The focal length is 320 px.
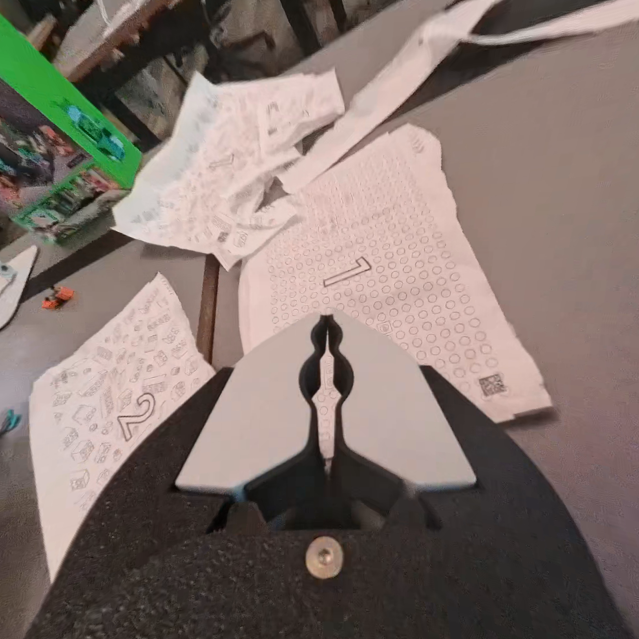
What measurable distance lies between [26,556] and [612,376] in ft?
1.495

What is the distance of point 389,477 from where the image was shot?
63mm

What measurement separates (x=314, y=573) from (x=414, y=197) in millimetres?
254

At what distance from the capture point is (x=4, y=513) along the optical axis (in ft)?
1.015

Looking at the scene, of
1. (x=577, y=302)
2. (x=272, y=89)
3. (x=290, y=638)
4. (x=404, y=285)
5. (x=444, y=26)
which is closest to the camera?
(x=290, y=638)

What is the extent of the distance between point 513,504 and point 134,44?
73.01 inches

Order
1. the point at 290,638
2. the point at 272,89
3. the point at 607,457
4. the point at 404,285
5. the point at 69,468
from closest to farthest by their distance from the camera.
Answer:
the point at 290,638, the point at 607,457, the point at 404,285, the point at 69,468, the point at 272,89

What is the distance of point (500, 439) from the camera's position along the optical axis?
7.0cm

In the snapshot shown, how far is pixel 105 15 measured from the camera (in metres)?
1.241

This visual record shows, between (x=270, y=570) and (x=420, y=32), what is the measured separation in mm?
404

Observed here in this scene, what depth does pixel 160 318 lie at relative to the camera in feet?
1.031

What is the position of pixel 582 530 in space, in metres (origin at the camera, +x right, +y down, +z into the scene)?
(0.117, 0.094, 0.133)

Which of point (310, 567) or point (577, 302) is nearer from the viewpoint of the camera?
point (310, 567)

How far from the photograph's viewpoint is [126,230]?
36.5cm

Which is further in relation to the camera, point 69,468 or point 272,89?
point 272,89

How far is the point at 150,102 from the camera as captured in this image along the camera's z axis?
7.057ft

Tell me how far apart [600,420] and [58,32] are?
8.907 feet

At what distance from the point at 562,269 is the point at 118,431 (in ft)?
1.147

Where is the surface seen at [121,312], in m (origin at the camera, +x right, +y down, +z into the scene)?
(-0.215, -0.006, 0.349)

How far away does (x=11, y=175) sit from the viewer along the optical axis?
0.440m

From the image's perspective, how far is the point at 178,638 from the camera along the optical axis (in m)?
0.040

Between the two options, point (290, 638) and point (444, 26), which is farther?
point (444, 26)

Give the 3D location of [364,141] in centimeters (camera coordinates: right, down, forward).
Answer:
(4.3, -16.6, 31.0)
